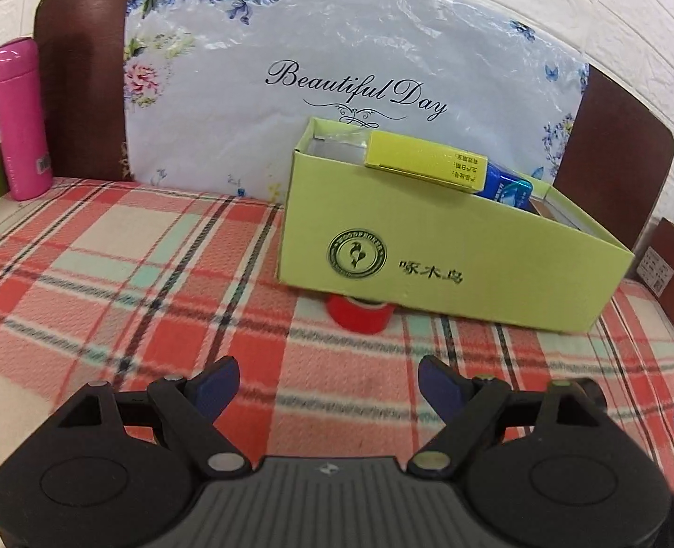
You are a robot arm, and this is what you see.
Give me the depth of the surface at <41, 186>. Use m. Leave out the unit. 0.296
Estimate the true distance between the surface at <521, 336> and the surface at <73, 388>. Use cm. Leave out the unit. 32.2
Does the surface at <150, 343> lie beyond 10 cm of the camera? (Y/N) Y
